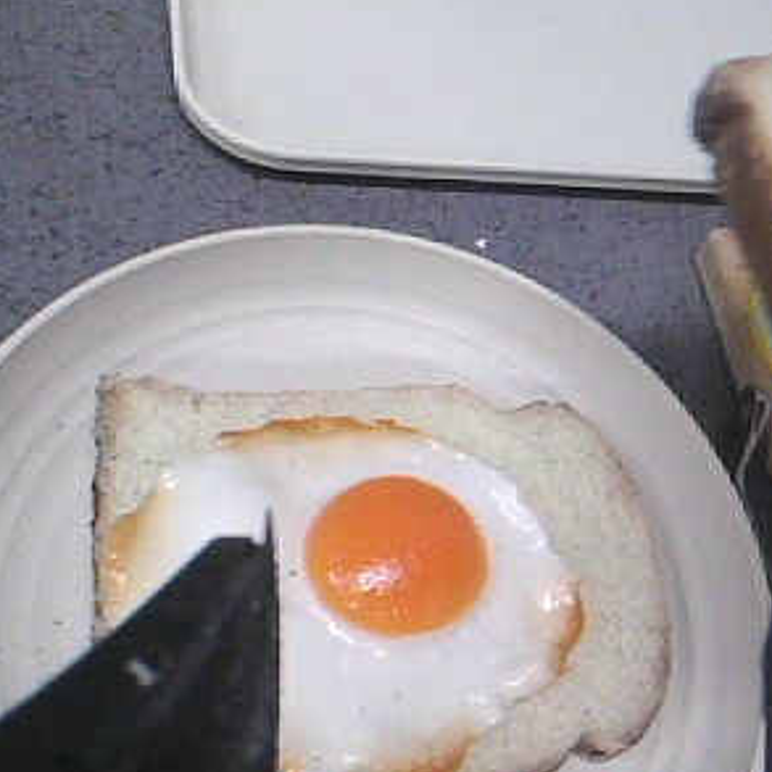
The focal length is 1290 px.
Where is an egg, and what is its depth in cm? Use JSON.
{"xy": [425, 594], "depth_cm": 29.1}
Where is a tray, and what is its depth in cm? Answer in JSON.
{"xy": [507, 1], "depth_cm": 46.9}
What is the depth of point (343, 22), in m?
0.43
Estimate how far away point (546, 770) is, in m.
0.29
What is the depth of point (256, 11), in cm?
42.5
